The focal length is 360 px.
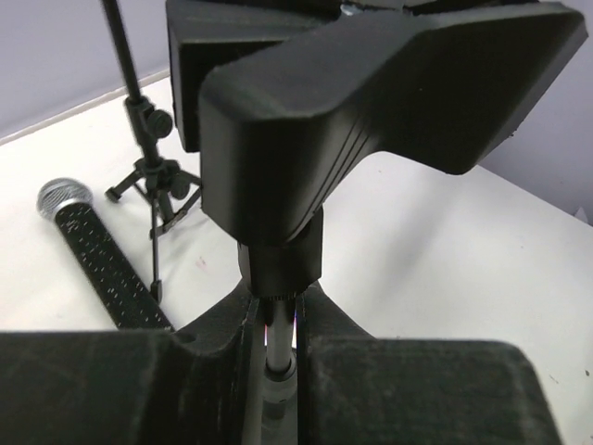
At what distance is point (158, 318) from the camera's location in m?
0.312

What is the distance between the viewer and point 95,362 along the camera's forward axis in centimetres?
3.2

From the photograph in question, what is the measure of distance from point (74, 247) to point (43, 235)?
74 millimetres

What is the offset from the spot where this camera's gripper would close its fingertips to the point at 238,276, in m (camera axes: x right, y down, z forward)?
(-0.057, 0.034, 0.232)

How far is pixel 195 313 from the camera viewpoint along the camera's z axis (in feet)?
1.152

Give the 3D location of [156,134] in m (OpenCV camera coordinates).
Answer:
(-0.112, -0.072, 0.283)

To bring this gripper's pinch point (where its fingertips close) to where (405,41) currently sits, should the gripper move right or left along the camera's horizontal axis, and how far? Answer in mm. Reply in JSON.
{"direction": "right", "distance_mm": 23}

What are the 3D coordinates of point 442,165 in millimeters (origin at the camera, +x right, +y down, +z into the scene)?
(35, -15, 88)

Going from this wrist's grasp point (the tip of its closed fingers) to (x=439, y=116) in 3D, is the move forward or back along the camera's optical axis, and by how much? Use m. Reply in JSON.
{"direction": "back", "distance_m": 0.073}

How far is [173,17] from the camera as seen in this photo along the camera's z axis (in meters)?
0.064

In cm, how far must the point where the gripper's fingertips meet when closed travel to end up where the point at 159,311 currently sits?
21.4

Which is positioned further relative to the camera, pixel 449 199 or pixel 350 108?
pixel 449 199

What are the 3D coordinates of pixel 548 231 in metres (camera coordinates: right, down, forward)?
(0.328, 0.006, 0.472)

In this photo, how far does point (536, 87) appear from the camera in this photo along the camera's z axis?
74 millimetres

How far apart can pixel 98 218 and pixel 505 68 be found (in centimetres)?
38.7

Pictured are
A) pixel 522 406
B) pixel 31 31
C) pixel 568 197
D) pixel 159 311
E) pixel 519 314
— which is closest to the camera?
pixel 522 406

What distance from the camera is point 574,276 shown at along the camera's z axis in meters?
0.431

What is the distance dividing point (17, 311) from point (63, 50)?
0.354 m

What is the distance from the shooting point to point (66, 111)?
515mm

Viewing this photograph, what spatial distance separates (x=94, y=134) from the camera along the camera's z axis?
1.608 ft

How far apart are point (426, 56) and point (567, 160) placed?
0.572 metres

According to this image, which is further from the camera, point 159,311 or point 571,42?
point 159,311

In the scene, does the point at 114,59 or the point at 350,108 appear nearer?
the point at 350,108

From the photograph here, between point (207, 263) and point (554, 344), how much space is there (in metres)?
0.373

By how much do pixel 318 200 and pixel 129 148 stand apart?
48.6 cm

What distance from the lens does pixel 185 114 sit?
66 millimetres

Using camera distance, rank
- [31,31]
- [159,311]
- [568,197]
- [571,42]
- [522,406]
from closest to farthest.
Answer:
[522,406] → [571,42] → [159,311] → [31,31] → [568,197]
